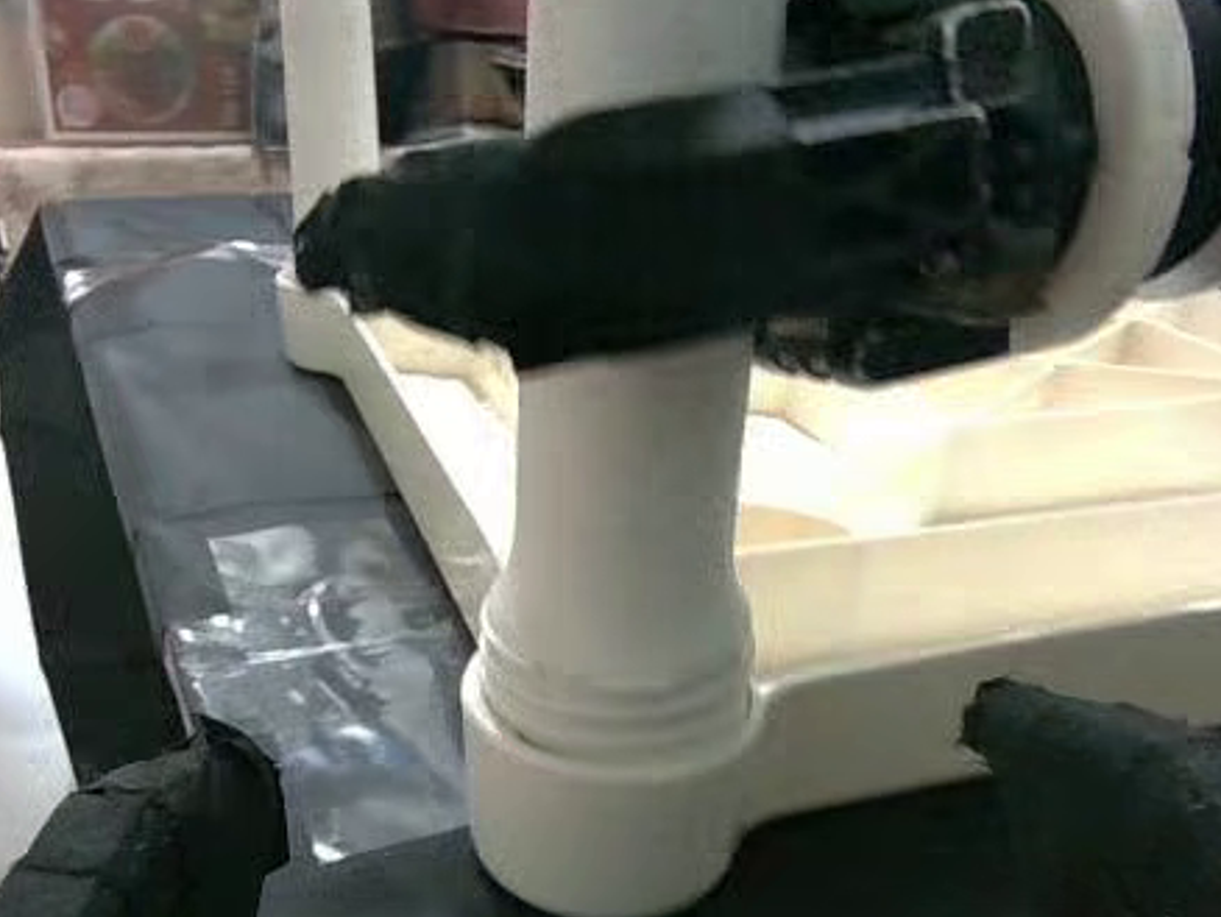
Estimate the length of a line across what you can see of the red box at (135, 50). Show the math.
Actual size: about 17.9 cm
Endpoints: (43, 50), (249, 50)
Size in pixels = 249 - 43 = 206 px
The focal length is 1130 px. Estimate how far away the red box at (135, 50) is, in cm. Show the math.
Distance = focal length * actual size / size in pixels = 1130 * 17.9 / 206 = 98.2 cm
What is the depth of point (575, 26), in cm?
14.2
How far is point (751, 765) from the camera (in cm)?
20.7
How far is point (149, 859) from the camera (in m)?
0.077
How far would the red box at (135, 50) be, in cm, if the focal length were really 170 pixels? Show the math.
Distance = focal length * actual size / size in pixels = 170 * 17.9 / 206 = 14.8 cm
